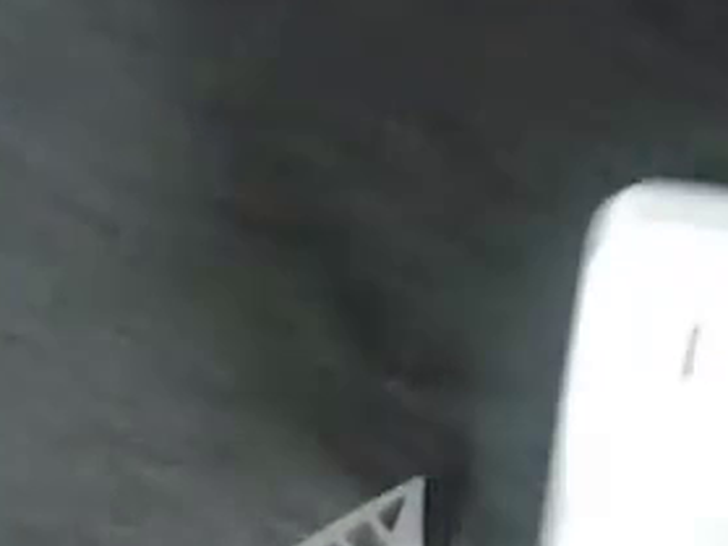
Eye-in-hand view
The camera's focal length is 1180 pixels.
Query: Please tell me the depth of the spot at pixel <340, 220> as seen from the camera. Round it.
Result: 5 in.
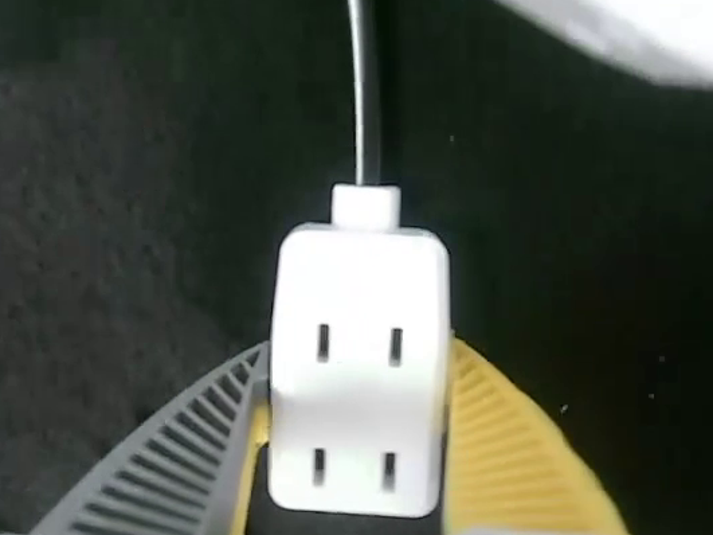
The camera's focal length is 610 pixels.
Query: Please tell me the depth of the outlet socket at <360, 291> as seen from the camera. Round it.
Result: 4 in.
